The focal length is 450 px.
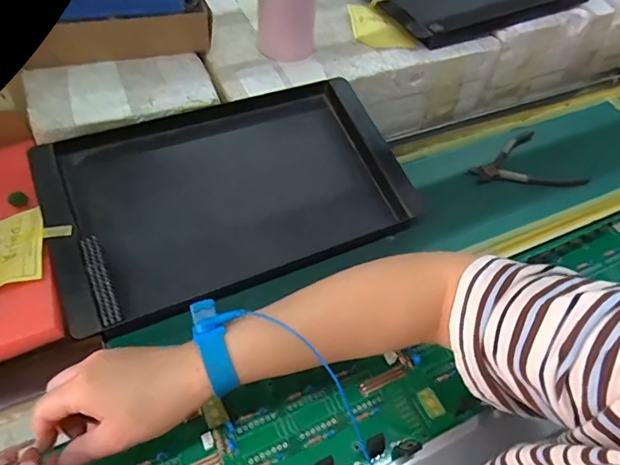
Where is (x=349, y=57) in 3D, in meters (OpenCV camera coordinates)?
(0.056, -0.250, 0.639)

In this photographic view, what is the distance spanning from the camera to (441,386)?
0.412m

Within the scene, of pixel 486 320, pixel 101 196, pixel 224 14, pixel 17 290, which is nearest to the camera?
pixel 486 320

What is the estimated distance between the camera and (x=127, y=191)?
48.2cm

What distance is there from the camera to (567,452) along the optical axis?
23.2 cm

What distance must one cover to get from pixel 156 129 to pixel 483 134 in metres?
0.443

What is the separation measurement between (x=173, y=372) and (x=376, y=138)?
359 mm

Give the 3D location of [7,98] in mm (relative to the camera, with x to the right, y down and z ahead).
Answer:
(-333, -147, 492)

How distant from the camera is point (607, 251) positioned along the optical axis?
1.716ft

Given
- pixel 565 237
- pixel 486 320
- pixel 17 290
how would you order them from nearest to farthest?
pixel 486 320
pixel 17 290
pixel 565 237

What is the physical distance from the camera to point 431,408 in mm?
402

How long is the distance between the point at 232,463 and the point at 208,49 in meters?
0.511

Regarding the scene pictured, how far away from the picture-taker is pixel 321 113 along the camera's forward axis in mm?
572

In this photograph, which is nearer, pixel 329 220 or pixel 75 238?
pixel 75 238

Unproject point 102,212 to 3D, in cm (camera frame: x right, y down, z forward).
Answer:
(-21.5, -2.1, 46.4)

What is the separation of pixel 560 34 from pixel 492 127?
0.243 m

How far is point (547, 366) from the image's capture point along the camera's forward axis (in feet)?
0.845

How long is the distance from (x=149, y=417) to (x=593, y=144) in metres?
0.669

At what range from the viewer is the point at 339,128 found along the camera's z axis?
0.571 metres

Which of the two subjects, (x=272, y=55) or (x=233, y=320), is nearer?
(x=233, y=320)

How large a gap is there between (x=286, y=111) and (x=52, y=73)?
0.930ft

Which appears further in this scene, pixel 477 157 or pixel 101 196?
pixel 477 157

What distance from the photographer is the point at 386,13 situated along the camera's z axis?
2.266 feet
